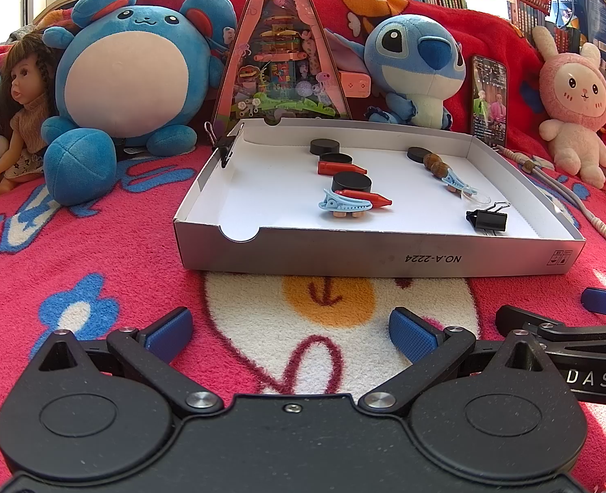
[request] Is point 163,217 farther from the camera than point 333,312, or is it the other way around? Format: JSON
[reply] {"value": "point 163,217"}
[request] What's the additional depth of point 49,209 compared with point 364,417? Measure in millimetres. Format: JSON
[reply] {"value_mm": 163}
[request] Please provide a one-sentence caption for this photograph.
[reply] A black gripper faces a shallow box of small items on a colourful blanket, with toys arranged behind it.
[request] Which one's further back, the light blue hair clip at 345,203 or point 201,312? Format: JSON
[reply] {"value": "light blue hair clip at 345,203"}
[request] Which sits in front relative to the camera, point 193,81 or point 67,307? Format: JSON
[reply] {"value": "point 67,307"}
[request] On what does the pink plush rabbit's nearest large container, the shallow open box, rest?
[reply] On a pink patterned blanket
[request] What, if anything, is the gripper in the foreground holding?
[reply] The gripper is not holding anything; its blue-tipped jaws are open and empty.
